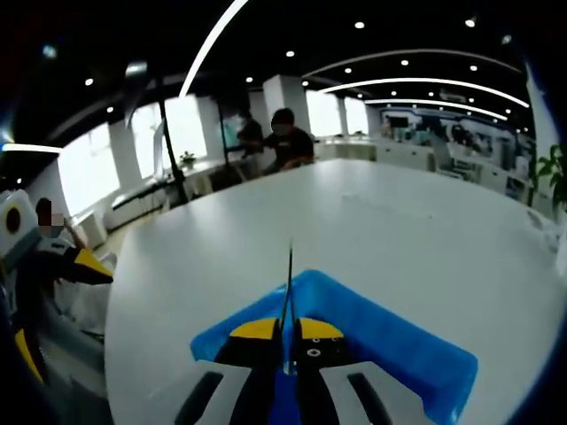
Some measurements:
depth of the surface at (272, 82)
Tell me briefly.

Close to 3.03 m.

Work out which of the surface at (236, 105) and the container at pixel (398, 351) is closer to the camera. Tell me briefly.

The container at pixel (398, 351), by the look of it.

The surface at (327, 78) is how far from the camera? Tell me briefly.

3.45 m from the camera.

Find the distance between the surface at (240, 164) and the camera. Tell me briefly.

It's about 2.07 m away.

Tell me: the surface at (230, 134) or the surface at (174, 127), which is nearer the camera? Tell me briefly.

It looks like the surface at (230, 134) is nearer.

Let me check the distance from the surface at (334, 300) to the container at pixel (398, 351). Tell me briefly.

Just about 0.07 m.

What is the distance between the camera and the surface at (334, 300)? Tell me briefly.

Close to 0.14 m.

